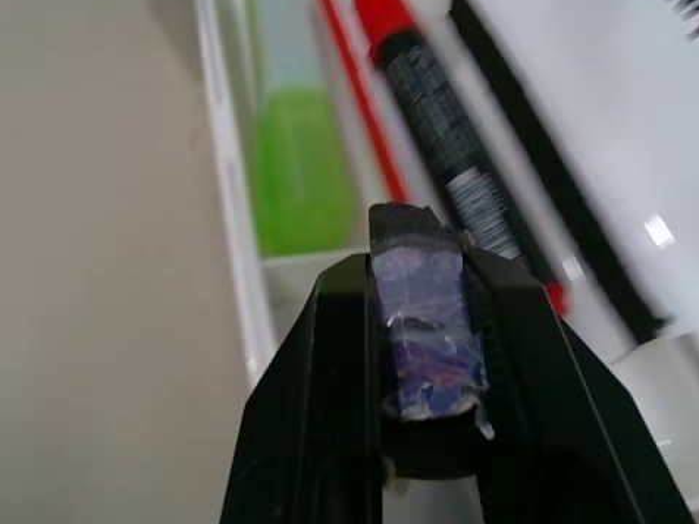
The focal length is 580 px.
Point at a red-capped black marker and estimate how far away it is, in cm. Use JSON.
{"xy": [477, 200], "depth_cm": 16.2}
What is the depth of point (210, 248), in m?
0.149
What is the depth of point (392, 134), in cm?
18.4
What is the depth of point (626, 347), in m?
0.145
